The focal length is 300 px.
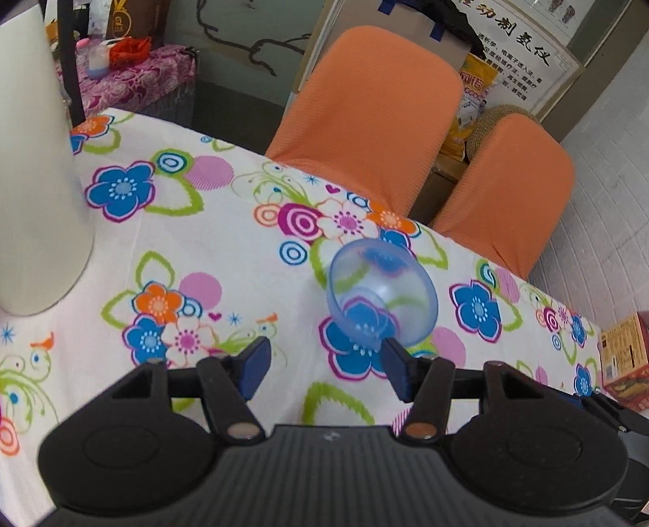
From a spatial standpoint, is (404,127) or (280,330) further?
(404,127)

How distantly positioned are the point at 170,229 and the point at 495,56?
1.20 metres

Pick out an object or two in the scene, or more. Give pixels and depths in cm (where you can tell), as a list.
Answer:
- floral tablecloth [227,251]: 25.5 cm
- tall white cylinder [33,182]
- printed box [625,356]
- translucent blue bowl [383,292]: 29.4 cm

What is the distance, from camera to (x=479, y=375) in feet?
0.30

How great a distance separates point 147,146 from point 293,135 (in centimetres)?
46.3

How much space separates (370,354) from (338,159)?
0.59m

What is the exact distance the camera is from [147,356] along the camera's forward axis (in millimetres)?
183

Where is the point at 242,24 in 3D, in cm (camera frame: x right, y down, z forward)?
(-39.1, -102.5, 90.9)

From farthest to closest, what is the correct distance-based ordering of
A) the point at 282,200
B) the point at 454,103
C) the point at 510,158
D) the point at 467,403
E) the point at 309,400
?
the point at 510,158, the point at 454,103, the point at 282,200, the point at 467,403, the point at 309,400

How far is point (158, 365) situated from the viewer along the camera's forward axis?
8.4 cm

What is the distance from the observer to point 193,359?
0.20m

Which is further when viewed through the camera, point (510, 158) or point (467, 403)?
point (510, 158)

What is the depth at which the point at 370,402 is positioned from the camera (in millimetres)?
229

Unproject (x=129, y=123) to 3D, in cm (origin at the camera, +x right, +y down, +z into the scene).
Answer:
(-26.9, -19.1, 29.2)

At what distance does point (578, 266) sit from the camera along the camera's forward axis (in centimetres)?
75.0

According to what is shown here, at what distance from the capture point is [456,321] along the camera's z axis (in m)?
0.31

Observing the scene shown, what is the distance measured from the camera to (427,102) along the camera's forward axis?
1.986 ft

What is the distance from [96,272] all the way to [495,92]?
129.5 cm
